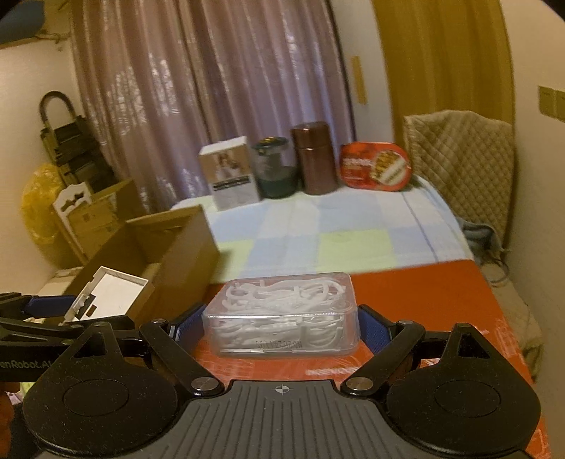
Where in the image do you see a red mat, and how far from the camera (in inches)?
424,304, 14 in
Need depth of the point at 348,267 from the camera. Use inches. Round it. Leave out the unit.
18
